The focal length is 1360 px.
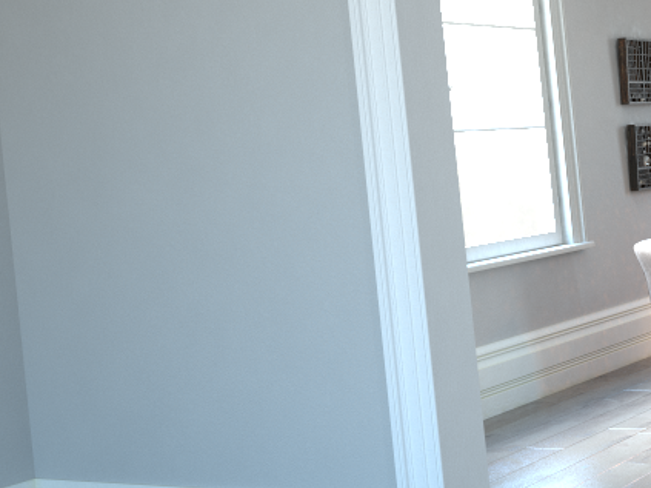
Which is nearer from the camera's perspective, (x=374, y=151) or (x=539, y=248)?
(x=374, y=151)

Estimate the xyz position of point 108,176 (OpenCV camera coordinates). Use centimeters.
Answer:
(-68, -22, 435)

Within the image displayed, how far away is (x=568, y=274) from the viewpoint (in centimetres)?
771

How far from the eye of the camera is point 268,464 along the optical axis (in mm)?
4048

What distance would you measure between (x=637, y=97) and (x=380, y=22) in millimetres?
5170

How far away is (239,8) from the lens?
13.0ft

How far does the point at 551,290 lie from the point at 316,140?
13.0 ft

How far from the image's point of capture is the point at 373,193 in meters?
3.67

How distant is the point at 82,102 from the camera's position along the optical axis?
4398 mm

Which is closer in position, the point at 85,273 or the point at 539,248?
the point at 85,273

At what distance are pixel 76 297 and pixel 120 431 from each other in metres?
0.46

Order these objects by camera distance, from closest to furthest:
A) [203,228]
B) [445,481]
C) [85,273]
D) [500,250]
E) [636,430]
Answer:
1. [445,481]
2. [203,228]
3. [85,273]
4. [636,430]
5. [500,250]

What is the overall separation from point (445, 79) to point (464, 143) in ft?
80.8

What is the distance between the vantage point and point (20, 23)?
4542 millimetres

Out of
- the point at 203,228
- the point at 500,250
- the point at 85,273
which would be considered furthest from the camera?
the point at 500,250

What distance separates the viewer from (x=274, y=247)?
13.0ft

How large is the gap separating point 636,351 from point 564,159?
1.35 meters

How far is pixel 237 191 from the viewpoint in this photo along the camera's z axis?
158 inches

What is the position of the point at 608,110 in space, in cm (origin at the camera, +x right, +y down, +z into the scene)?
(173, -82, 824)

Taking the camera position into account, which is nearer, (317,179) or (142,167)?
(317,179)

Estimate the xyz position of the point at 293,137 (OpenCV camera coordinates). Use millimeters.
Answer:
(-91, -302, 3878)

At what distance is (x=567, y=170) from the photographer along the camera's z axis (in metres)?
7.74

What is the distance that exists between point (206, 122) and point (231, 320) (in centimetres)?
59
